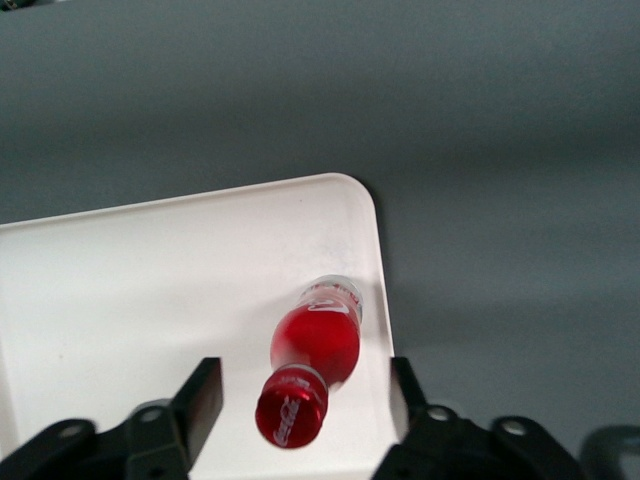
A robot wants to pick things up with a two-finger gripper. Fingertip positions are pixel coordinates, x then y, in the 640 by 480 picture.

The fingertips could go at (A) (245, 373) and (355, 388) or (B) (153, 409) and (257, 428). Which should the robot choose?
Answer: A

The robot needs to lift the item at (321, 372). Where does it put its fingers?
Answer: [[252, 352], [356, 388]]

